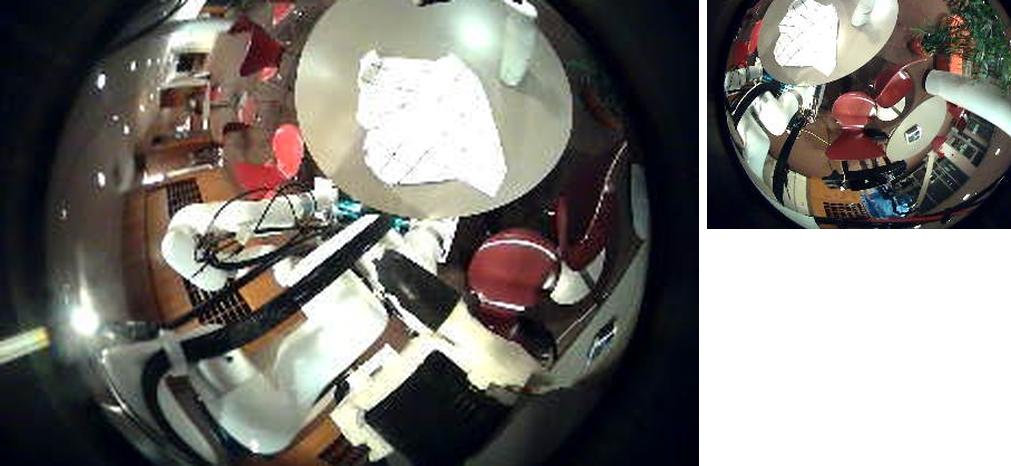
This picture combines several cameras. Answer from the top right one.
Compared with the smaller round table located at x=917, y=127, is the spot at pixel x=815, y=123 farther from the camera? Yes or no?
Yes

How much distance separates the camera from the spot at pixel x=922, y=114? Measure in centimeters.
~63.1 cm

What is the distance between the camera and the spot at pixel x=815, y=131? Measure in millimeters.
~1431 mm

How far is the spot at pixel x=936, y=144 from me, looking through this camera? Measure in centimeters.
~174.9 cm

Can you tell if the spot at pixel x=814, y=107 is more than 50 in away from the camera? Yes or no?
No

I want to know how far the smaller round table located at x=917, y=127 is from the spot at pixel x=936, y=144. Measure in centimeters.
~214.4 cm

